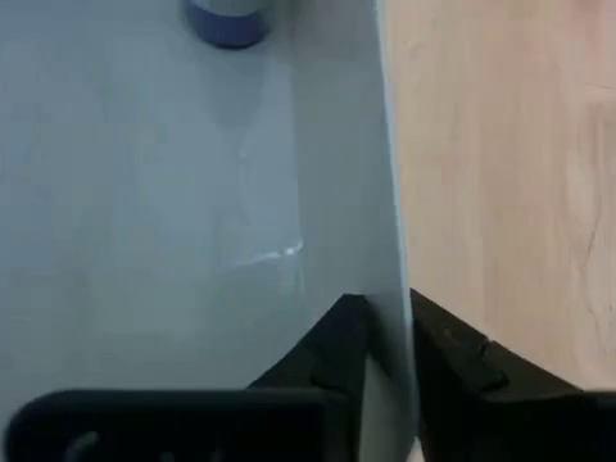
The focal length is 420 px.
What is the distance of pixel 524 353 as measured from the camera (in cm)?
17.0

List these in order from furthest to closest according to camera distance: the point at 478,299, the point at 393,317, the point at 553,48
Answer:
1. the point at 553,48
2. the point at 478,299
3. the point at 393,317

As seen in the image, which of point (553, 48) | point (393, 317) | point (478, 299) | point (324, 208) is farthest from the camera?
point (553, 48)

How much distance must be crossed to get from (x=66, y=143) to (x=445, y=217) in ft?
0.465

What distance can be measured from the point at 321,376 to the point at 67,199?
0.396ft

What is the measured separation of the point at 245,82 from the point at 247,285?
7.6cm

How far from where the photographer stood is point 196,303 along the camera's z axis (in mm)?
148

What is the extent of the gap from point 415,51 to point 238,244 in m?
0.109

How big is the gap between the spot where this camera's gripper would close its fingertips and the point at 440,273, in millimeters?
67

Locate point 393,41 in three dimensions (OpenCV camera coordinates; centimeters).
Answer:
(3.6, -7.9, 17.2)

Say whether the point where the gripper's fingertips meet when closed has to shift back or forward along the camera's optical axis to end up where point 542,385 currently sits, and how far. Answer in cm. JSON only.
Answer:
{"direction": "back", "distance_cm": 5.1}

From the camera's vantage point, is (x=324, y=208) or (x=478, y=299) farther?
(x=478, y=299)

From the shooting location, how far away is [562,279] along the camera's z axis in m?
0.177

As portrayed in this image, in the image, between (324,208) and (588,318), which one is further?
(588,318)

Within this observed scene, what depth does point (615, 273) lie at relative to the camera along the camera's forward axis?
0.601 ft

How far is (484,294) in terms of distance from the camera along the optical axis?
168mm

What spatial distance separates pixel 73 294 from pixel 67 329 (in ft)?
0.037

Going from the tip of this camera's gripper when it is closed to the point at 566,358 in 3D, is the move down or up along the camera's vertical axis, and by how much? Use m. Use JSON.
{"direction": "down", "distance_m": 0.037}

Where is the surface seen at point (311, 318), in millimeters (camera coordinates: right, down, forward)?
(1, 32, 152)

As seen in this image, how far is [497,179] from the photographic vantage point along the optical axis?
175 mm

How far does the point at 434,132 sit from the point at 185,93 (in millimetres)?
99

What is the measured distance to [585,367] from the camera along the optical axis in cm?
17.5

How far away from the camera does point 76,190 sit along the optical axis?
0.146m

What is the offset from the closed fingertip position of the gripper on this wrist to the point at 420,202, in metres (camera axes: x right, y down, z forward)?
(0.027, -0.031, 0.059)

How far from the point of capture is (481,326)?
0.548 feet

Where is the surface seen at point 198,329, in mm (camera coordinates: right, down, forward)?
(-38, 34, 147)

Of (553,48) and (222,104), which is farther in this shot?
(553,48)
